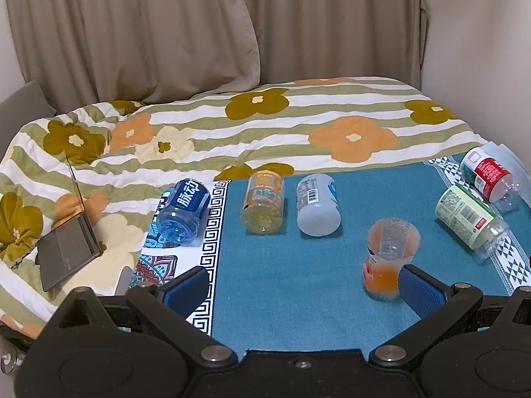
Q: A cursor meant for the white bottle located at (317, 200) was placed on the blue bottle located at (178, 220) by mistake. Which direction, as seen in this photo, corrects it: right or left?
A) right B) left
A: A)
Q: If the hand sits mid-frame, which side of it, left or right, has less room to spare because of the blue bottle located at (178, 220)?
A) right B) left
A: B)
